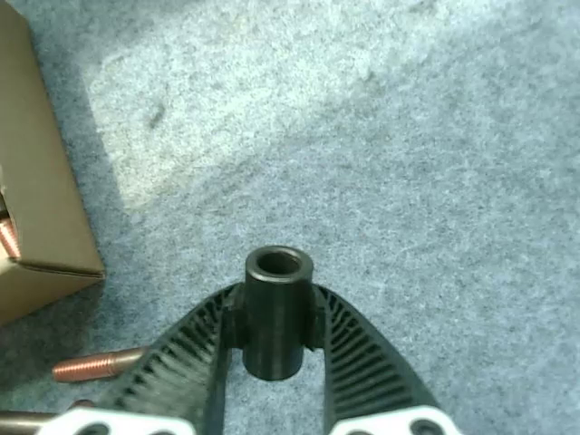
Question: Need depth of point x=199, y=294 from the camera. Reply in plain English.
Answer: The camera sees point x=199, y=294 at a depth of 0.176 m.

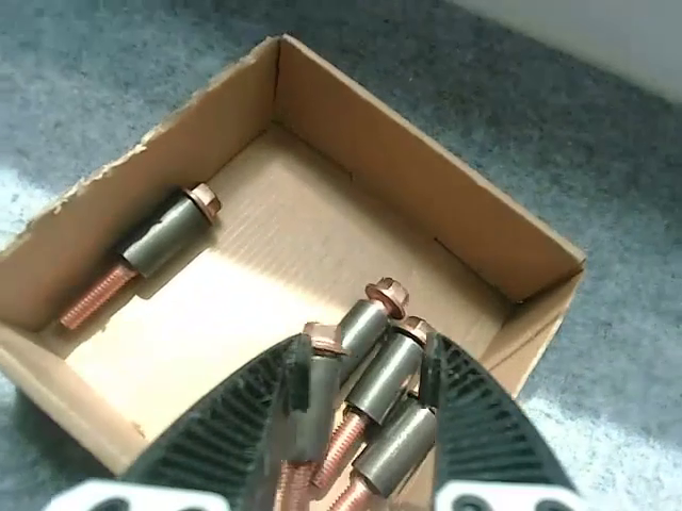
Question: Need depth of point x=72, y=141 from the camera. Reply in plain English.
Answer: The camera sees point x=72, y=141 at a depth of 0.220 m.

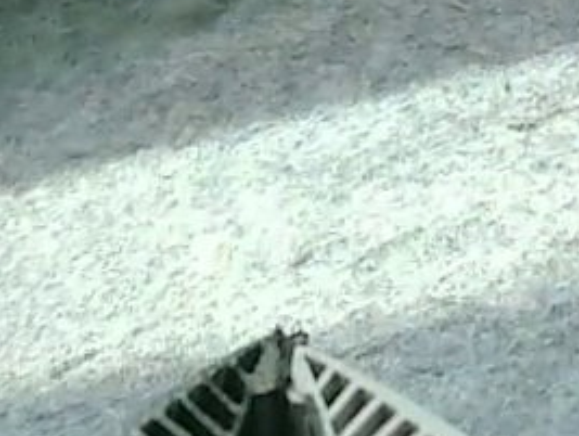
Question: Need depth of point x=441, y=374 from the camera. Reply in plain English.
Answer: The camera sees point x=441, y=374 at a depth of 0.213 m.

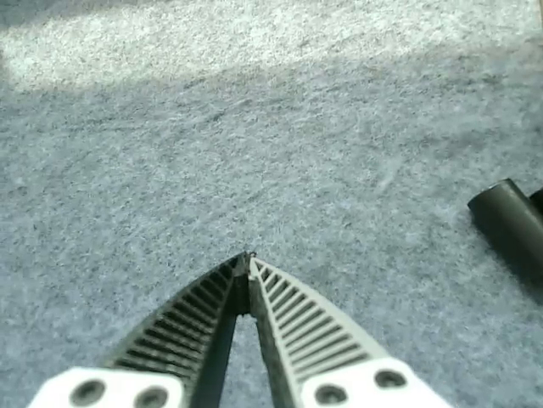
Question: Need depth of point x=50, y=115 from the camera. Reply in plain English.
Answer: The camera sees point x=50, y=115 at a depth of 0.222 m.

